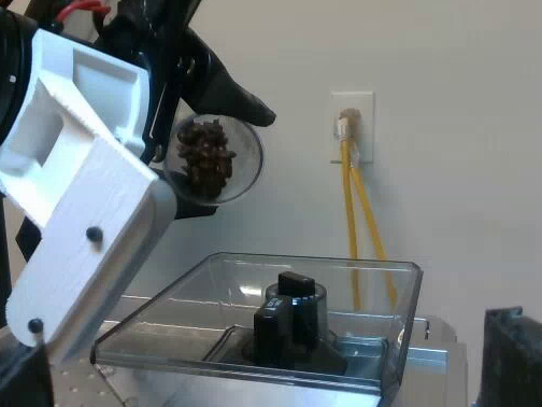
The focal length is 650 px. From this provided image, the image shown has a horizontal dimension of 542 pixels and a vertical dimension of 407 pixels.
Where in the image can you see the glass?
[223,165]

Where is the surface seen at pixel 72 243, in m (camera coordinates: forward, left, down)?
(0.236, 0.072, 0.015)

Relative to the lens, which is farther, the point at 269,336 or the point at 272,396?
the point at 269,336

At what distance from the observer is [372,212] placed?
1.173m

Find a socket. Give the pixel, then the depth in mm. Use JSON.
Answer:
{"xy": [351, 116], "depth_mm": 1141}

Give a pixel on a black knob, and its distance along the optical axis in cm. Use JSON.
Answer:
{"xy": [286, 316], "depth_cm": 32.7}

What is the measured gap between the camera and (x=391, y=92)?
1126 millimetres

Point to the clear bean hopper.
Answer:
(265,376)

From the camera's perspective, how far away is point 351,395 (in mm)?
256

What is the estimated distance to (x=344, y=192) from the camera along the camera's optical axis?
43.89 inches

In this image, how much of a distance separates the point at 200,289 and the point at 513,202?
0.833 m

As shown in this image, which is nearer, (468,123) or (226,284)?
(226,284)

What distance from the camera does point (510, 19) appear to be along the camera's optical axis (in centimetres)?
105.8

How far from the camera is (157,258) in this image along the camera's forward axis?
4.314 feet

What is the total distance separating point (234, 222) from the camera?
4.102ft

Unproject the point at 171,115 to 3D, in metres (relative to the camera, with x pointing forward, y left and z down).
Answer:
(0.304, 0.046, -0.040)

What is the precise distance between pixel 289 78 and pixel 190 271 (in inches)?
32.61

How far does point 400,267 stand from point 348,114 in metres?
0.781

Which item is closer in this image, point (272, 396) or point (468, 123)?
point (272, 396)

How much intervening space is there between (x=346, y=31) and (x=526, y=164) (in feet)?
1.199

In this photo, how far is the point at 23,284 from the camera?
0.247 meters
